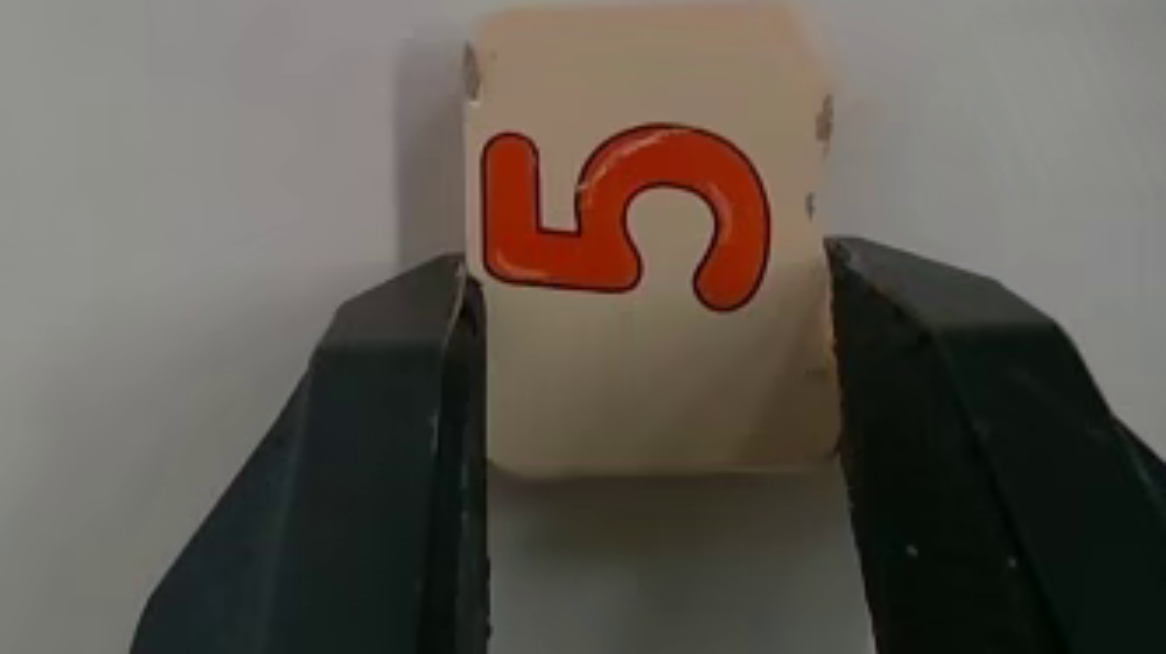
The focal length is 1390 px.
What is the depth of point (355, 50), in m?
0.114
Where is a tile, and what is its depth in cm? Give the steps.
Pixel: (646, 141)
Endpoints: (644, 7), (655, 472)
Size in the image = √((655 − 644)² + (472 − 7)²) = 465 px
Physical size ≈ 3.4 cm
Distance = focal length × physical size / size in the image = 1390 × 3.4 / 465 = 10.2 cm
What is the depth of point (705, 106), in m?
0.101
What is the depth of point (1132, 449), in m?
0.070
